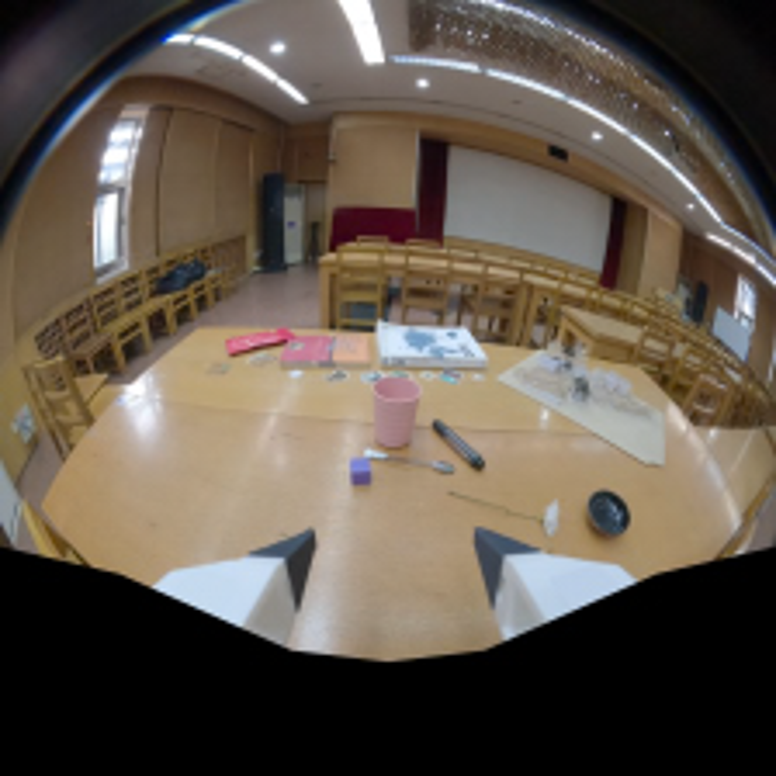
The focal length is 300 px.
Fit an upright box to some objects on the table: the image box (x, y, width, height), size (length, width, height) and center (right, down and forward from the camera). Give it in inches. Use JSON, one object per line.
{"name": "purple cube", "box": [350, 457, 21, 28], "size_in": [1.1, 0.9, 1.1], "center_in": [-1.7, 5.0, 17.2]}

